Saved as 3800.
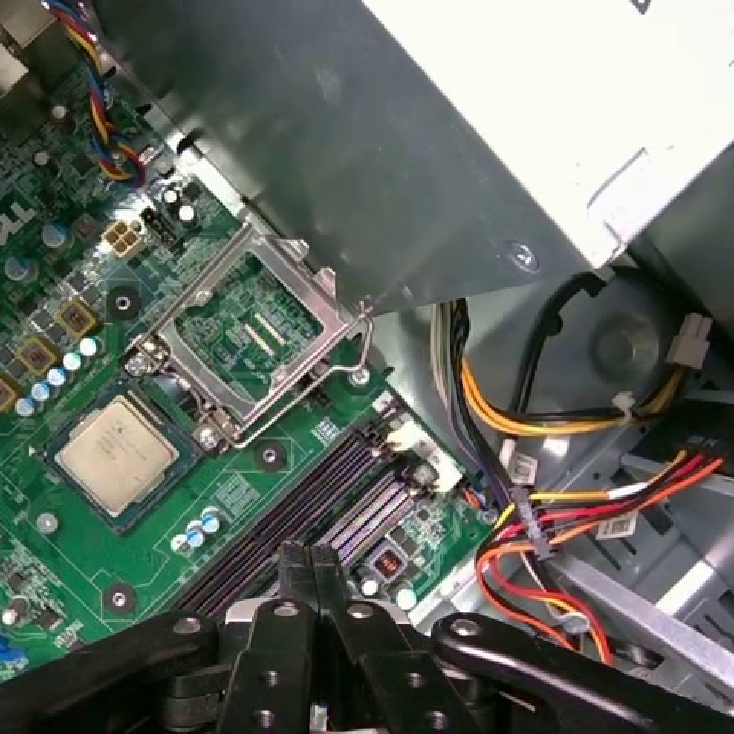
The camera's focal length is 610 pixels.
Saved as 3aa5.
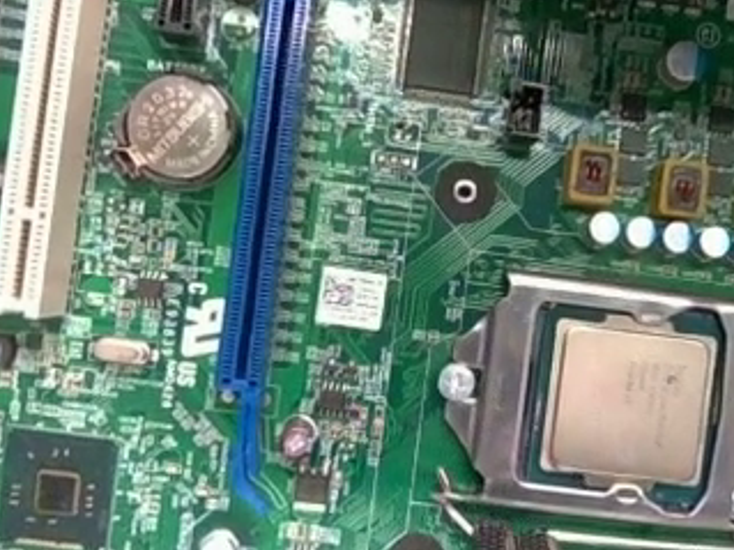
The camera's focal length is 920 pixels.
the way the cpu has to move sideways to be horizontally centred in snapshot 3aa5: left.
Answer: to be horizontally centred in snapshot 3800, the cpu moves right.
